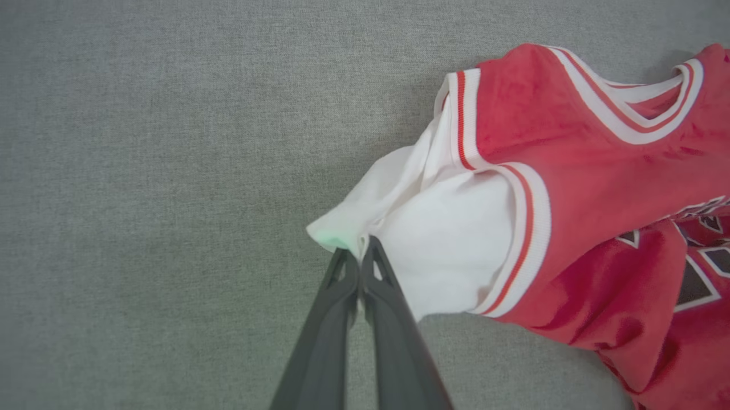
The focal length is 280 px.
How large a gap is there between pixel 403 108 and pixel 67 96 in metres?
0.222

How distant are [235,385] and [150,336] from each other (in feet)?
0.178

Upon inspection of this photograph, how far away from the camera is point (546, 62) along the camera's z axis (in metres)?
0.155

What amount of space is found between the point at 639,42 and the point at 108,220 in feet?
1.397

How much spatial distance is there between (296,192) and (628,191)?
189 mm

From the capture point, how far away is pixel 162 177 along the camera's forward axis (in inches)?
6.56

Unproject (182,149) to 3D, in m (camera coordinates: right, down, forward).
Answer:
(-0.112, -0.030, 0.171)

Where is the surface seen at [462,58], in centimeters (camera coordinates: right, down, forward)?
(7.2, -10.1, 20.3)

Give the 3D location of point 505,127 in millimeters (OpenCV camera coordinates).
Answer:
(77, -39, 153)

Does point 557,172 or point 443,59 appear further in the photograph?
point 443,59

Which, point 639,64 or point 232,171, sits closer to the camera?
point 232,171

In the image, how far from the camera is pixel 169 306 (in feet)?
0.506

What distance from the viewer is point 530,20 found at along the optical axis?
221 millimetres

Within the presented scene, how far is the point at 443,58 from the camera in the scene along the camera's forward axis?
201 millimetres

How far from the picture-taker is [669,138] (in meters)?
0.178

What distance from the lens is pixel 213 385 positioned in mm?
151

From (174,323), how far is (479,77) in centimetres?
21.8

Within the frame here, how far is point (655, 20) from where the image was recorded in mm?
245

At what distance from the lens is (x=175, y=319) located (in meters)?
0.153

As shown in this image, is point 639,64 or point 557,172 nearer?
point 557,172
